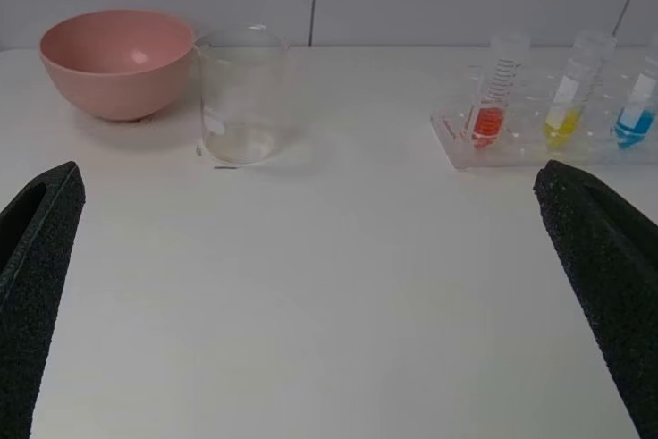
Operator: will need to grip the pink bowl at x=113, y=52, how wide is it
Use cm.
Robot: 12.6 centimeters
